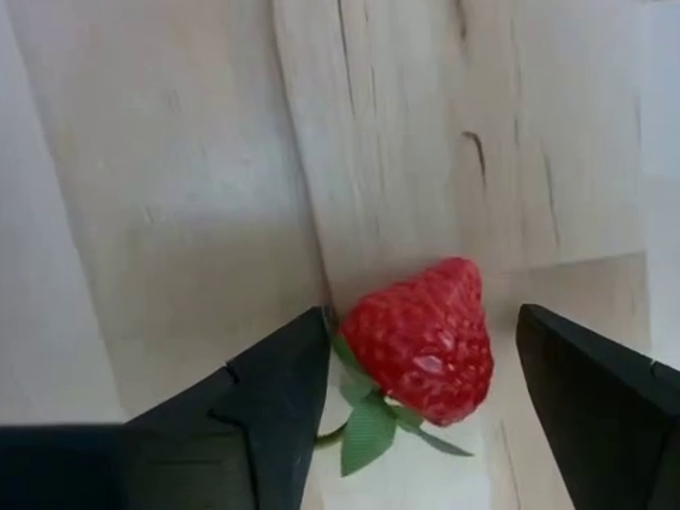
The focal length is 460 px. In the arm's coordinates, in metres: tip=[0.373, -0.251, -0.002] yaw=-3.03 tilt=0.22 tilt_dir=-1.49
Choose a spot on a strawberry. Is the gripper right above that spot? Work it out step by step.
Strawberry: at (413, 331)
Spot straight below the gripper: (436, 331)
Gap right in the picture ≈ -0.007 m
Gap up in the picture ≈ 0.005 m
Picture right, in the arm's axes = (cos(yaw), sin(yaw)) = (cos(-3.03), sin(-3.03)) = (-0.994, -0.111)
Picture up, in the arm's axes = (-sin(yaw), cos(yaw)) = (0.111, -0.994)
Move = gap right · picture right + gap up · picture up = -0.007 · (-0.994, -0.111) + 0.005 · (0.111, -0.994) = (0.008, -0.004) m
Goal = tip + move = (0.373, -0.251) + (0.008, -0.004) = (0.381, -0.255) m
Distance to move = √(0.008² + (-0.004)²) = 0.009 m
Lined up (within 0.02 m)? 0.009 < 0.02, so yes
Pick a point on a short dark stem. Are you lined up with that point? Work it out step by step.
Short dark stem: at (328, 439)
Spot straight below the gripper: (436, 331)
Gap right in the picture ≈ -0.026 m
Gap up in the picture ≈ -0.028 m
Picture right, in the arm's axes = (cos(yaw), sin(yaw)) = (cos(-3.03), sin(-3.03)) = (-0.994, -0.111)
Picture up, in the arm's axes = (-sin(yaw), cos(yaw)) = (0.111, -0.994)
Move = gap right · picture right + gap up · picture up = -0.026 · (-0.994, -0.111) + (-0.028) · (0.111, -0.994) = (0.023, 0.031) m
Goal = tip + move = (0.373, -0.251) + (0.023, 0.031) = (0.396, -0.220) m
Distance to move = √(0.023² + 0.031²) = 0.039 m
Lined up (within 0.02 m)? 0.039 ≥ 0.02, so no
